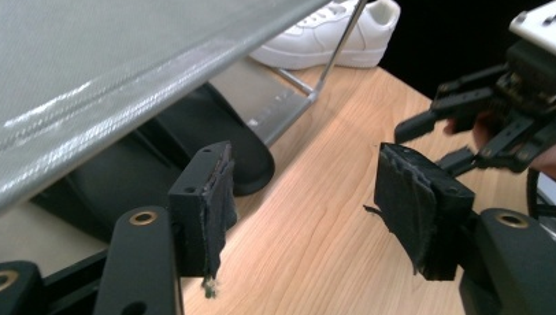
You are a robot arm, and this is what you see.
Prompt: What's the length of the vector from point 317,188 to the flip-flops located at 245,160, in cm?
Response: I'd say 10.3 cm.

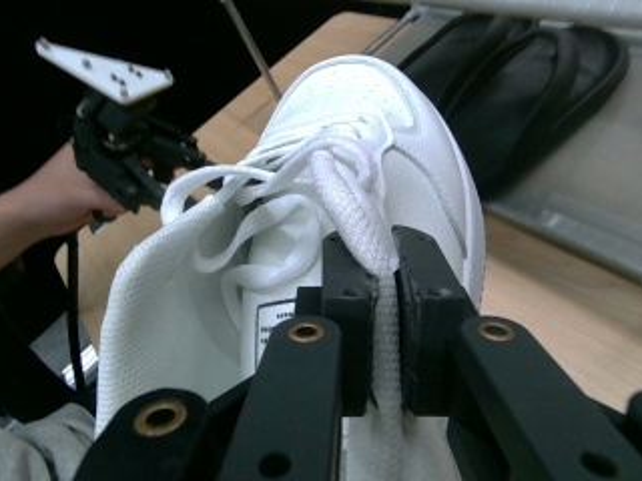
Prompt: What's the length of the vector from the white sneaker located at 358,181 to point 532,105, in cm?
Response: I'd say 37.4 cm.

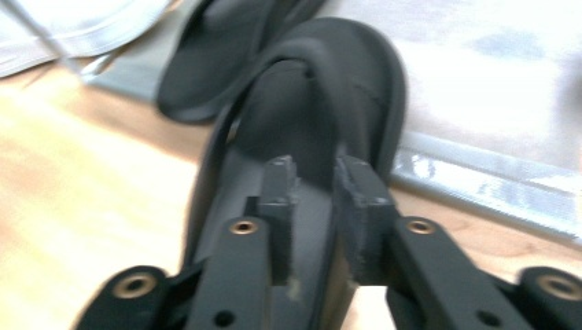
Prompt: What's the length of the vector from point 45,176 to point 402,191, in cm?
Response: I'd say 30.7 cm.

